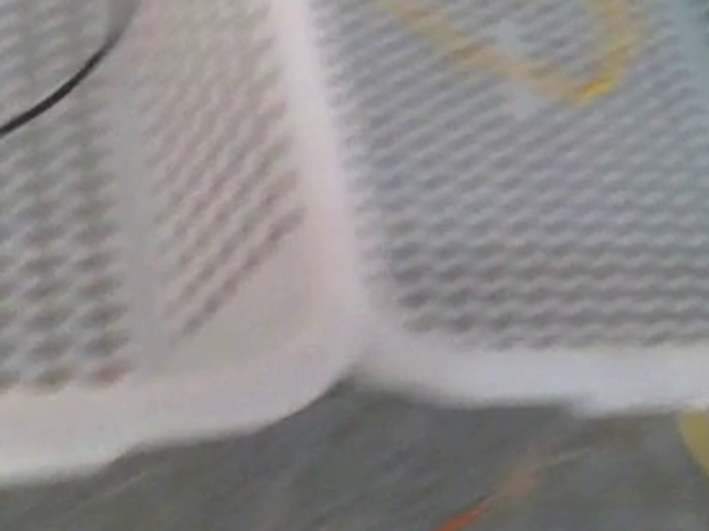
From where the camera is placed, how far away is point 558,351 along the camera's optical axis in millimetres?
245

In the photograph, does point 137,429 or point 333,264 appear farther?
point 333,264

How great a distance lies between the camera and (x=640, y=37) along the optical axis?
17.80 inches

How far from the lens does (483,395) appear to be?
0.237m

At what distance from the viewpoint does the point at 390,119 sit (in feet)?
1.271

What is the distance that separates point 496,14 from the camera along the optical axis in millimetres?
431

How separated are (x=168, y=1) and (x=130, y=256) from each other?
0.083 meters

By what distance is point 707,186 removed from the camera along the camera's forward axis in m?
0.422

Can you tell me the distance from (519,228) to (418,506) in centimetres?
11.4

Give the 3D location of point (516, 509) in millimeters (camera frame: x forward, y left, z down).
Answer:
(339, -54, 81)

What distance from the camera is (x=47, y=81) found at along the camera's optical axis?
0.347 m

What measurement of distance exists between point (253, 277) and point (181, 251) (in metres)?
0.053

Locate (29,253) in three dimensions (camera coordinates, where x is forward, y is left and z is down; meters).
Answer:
(0.318, 0.102, -0.004)

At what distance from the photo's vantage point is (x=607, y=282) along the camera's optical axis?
1.259 feet

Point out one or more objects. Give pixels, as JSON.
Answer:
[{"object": "black cable", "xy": [88, 70]}, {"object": "yellow cable", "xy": [578, 29]}]

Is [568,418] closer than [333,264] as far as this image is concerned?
No

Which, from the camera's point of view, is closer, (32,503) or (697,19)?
(32,503)

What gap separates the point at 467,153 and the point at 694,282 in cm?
10.3
